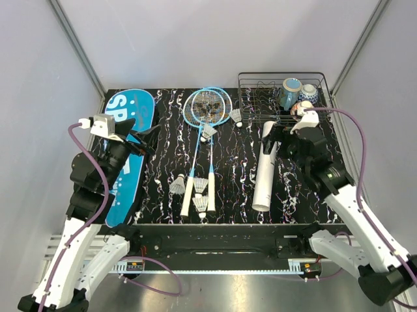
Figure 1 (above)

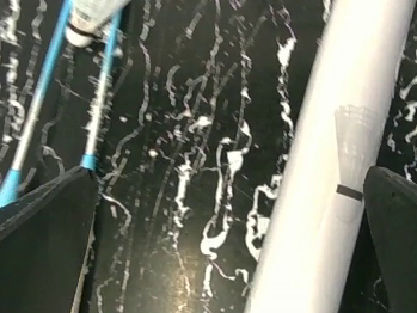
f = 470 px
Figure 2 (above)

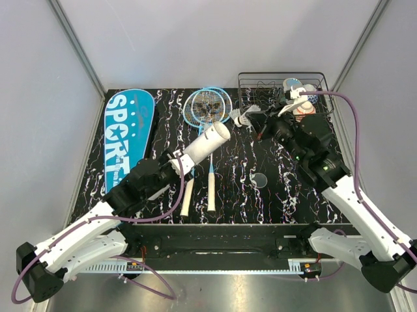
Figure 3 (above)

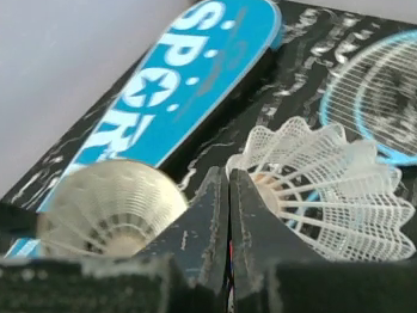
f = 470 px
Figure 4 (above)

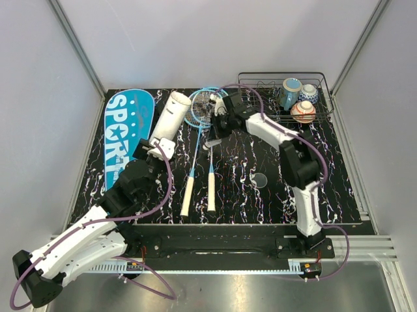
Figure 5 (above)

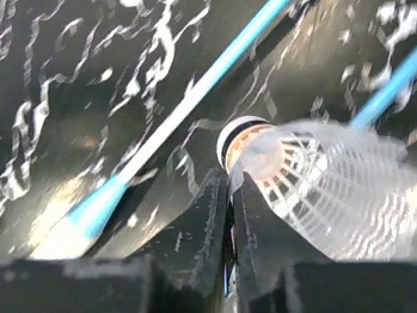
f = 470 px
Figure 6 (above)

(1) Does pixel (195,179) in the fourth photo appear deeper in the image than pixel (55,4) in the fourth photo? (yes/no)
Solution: No
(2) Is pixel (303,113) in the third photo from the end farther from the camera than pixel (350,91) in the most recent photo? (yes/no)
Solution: Yes
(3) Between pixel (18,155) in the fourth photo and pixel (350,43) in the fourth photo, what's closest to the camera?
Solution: Pixel (350,43) in the fourth photo
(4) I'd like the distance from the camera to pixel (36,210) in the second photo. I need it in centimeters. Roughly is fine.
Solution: 11 cm
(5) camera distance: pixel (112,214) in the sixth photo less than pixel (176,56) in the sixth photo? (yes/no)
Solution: No
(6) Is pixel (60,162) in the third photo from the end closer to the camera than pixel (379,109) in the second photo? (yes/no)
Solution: No
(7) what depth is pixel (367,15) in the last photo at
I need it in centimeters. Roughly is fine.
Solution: 19 cm
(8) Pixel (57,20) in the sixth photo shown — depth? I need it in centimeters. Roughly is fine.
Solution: 29 cm
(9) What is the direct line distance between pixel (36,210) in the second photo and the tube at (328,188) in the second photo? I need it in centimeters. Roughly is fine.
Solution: 25 cm
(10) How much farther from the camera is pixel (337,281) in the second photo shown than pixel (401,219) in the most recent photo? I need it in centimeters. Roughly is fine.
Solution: 12 cm
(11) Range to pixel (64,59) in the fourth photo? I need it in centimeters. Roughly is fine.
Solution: 85 cm
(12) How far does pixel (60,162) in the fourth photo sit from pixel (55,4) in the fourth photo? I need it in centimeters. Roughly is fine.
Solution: 27 cm
